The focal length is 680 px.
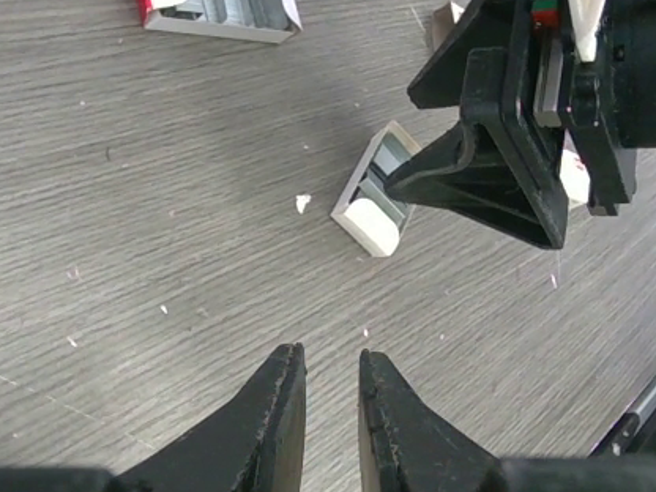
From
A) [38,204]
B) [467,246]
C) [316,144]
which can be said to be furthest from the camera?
[467,246]

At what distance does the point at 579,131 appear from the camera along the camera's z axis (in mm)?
200

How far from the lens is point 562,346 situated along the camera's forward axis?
0.391 metres

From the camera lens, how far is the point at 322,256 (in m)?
0.294

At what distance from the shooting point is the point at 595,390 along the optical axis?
0.399 metres

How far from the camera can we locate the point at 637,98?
0.684ft

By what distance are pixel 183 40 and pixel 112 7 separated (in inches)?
1.16

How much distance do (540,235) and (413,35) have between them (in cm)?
16.0

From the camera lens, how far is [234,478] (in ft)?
0.252

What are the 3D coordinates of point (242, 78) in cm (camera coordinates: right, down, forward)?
(-3.6, -7.1, 29.4)

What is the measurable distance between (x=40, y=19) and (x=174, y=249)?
0.092 m

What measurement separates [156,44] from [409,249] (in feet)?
0.478

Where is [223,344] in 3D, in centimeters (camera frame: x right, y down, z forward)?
(-3.9, 3.7, 25.2)

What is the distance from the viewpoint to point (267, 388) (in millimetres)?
115

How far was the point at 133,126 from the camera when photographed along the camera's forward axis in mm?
255

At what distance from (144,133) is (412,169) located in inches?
4.08

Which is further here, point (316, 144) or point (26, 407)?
point (316, 144)

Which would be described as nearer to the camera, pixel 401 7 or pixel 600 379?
pixel 401 7

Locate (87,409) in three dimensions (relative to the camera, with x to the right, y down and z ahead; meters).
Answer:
(-0.076, 0.052, 0.215)

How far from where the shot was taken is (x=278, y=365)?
130mm

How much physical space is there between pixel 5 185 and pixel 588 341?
0.334 meters

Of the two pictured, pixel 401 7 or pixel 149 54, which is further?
pixel 401 7

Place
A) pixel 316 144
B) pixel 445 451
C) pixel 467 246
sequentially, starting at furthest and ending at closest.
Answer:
pixel 467 246
pixel 316 144
pixel 445 451
